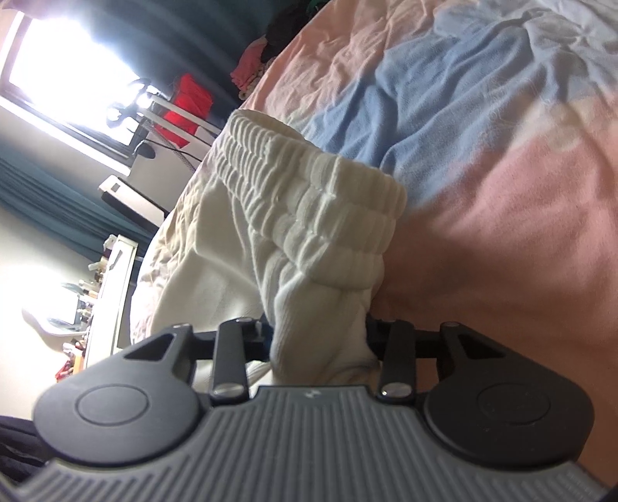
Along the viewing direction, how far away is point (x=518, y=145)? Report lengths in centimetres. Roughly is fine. 14 centimeters
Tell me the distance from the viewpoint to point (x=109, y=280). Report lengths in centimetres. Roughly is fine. 143 centimeters
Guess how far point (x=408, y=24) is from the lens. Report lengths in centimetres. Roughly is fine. 30 centimeters
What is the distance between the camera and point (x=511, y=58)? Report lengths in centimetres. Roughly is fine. 16 centimeters
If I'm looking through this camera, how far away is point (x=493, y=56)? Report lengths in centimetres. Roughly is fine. 18 centimeters
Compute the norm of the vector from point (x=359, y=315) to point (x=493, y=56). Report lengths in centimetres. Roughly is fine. 25 centimeters
